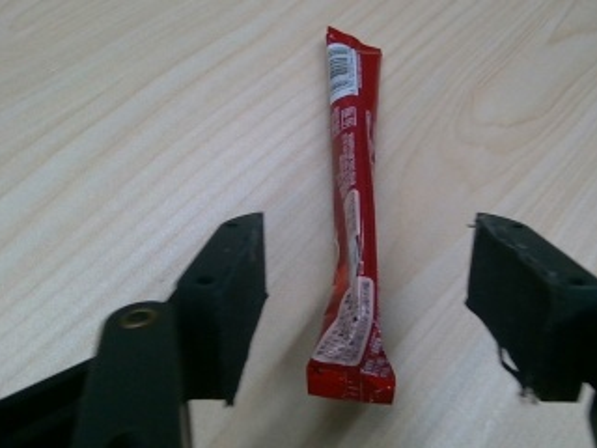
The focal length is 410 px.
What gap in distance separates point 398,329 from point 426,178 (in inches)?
2.40

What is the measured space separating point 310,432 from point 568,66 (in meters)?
0.20

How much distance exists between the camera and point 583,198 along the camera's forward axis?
0.507ft

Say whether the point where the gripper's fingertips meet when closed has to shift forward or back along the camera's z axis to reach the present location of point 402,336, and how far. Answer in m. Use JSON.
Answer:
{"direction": "forward", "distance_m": 0.019}

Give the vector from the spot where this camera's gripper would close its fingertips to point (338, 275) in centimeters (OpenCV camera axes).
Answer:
(-0.7, 0.9, 1.5)

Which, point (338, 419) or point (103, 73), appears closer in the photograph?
point (338, 419)

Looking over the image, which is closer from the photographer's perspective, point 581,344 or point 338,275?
point 581,344

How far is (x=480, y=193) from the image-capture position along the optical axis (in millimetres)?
155

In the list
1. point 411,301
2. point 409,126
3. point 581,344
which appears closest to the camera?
point 581,344

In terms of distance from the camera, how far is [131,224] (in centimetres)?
14.6

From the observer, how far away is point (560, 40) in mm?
192

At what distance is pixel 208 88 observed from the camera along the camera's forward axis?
0.564 feet

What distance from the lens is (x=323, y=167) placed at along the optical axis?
6.21 inches

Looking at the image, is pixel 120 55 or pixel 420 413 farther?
pixel 120 55

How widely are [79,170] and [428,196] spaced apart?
5.13 inches

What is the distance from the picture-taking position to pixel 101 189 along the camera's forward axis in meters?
0.15

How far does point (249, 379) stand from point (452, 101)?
0.14 meters

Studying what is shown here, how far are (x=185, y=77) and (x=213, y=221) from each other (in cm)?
6.8

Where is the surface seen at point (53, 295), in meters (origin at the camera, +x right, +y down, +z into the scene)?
(-0.078, 0.023, 0.136)

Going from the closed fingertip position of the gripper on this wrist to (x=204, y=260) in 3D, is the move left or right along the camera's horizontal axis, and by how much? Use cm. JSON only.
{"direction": "left", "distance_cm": 3.8}

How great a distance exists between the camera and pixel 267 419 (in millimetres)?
121

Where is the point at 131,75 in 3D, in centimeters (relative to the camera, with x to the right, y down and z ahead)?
(-6.9, -6.2, 17.4)

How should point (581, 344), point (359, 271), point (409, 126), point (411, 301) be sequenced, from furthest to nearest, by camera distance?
point (409, 126), point (411, 301), point (359, 271), point (581, 344)

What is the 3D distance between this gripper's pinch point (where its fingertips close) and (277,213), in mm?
47

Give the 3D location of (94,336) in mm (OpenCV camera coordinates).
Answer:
(-63, 35, 131)

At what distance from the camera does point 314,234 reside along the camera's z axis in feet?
0.48

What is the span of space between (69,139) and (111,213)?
0.04 m
